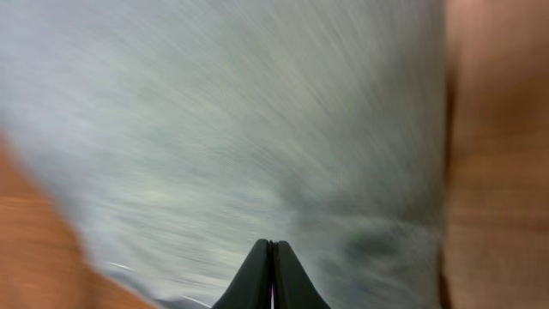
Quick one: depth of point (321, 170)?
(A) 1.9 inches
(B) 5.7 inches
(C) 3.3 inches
(B)
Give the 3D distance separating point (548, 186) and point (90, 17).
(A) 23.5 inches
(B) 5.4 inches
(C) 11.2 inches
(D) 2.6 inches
(C)
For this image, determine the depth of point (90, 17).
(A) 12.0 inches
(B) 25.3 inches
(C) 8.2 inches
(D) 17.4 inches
(C)
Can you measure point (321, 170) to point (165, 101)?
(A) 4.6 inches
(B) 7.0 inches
(A)
